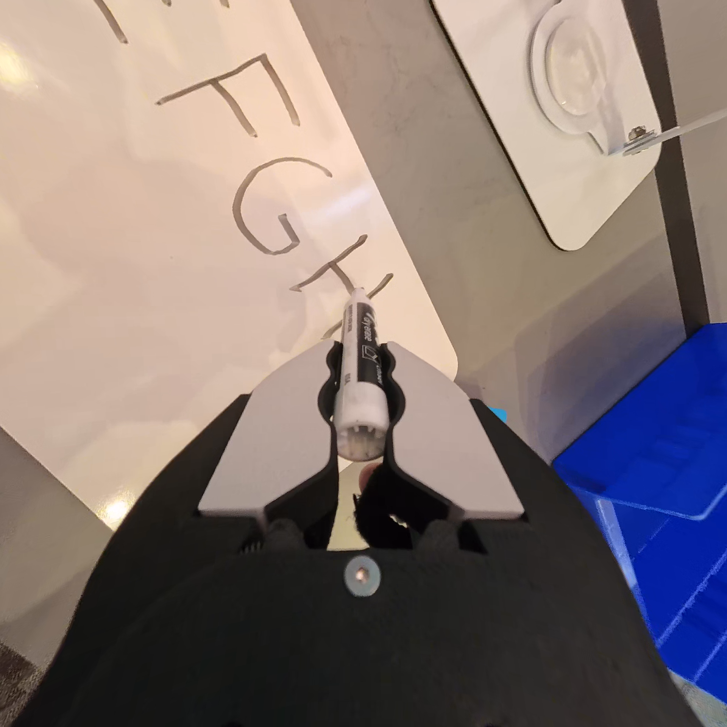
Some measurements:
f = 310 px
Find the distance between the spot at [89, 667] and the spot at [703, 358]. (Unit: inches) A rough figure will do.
Around 18in.

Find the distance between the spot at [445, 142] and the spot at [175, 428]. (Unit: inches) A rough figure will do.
Around 10in.

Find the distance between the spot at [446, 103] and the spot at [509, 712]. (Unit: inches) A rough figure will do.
Around 11in.

